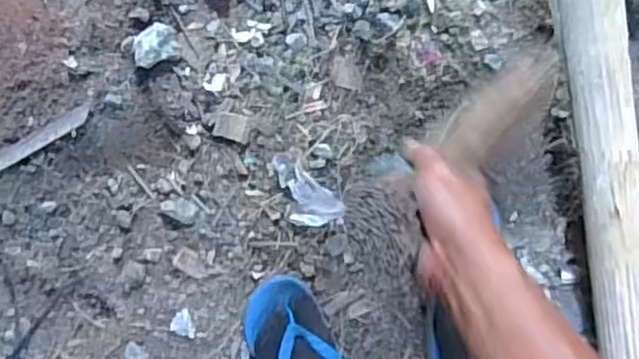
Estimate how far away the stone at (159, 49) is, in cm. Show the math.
Opposite edges: (132, 52), (177, 37)
Actual span: about 6.1 cm
Span in pixels = sqrt((177 - 132)^2 + (52 - 37)^2) = 47 px
Focal length: about 650 px
Distance = focal length * actual span / span in pixels = 650 * 6.1 / 47 = 84.4 cm
